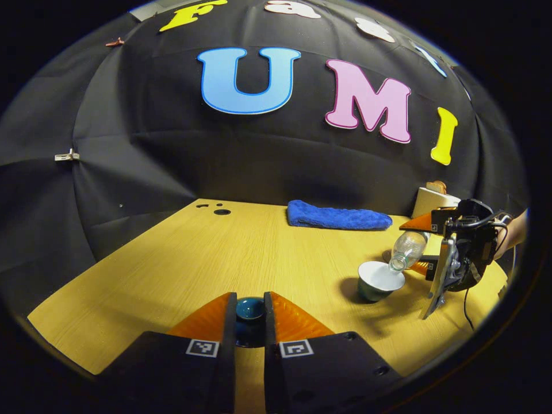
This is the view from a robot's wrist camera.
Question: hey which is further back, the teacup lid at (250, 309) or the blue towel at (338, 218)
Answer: The blue towel

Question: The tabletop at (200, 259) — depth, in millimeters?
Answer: 304 mm

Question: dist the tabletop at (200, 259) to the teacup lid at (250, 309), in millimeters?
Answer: 225 mm

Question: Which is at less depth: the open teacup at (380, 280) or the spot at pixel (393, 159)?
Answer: The open teacup at (380, 280)

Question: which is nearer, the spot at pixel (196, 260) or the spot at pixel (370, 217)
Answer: The spot at pixel (196, 260)

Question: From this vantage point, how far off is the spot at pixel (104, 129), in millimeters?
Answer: 375 mm

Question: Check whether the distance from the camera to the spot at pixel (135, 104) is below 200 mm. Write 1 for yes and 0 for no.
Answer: 0

